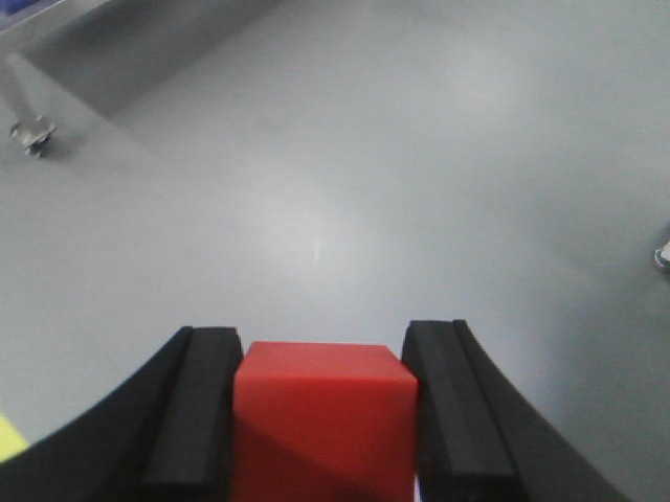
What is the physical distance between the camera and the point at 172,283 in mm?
1242

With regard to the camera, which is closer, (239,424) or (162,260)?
(239,424)

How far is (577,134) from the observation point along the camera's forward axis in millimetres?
1592

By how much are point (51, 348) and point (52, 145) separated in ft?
2.019

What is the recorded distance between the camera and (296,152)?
150.3 centimetres

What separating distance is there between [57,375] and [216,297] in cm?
36.6

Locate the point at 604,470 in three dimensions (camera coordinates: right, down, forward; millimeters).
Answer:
(570, 491, 1059)

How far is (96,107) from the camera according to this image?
61.40 inches

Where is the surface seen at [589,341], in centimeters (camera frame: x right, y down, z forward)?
(62.3, 26.5, 122.4)

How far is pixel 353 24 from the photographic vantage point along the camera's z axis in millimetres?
1847

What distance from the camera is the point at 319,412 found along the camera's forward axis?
9.8cm

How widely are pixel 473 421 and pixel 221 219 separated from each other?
130.5cm

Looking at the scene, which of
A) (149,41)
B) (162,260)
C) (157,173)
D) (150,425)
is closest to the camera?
(150,425)

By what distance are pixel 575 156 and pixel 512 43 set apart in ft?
1.708

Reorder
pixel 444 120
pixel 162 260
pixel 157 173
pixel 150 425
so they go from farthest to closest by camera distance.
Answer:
pixel 444 120, pixel 157 173, pixel 162 260, pixel 150 425

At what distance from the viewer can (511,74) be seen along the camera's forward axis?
1.733 meters

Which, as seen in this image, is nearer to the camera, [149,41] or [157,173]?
[157,173]

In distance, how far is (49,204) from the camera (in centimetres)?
135.9

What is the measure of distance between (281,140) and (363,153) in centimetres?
24.6

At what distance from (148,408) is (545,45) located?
6.654ft

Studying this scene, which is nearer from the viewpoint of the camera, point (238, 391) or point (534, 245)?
point (238, 391)

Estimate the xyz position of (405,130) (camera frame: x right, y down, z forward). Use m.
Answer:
(0.249, -0.298, 1.571)

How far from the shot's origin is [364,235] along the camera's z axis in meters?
1.349
